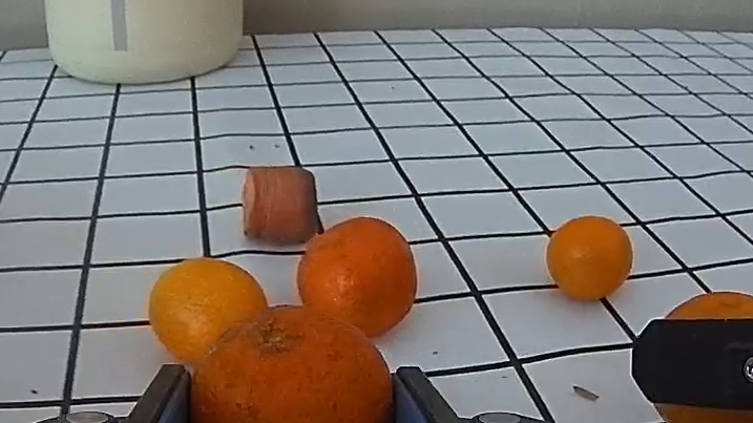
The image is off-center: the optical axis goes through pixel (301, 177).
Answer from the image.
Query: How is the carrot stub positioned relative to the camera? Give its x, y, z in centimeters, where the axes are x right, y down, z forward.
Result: (-0.5, 0.3, 29.4)
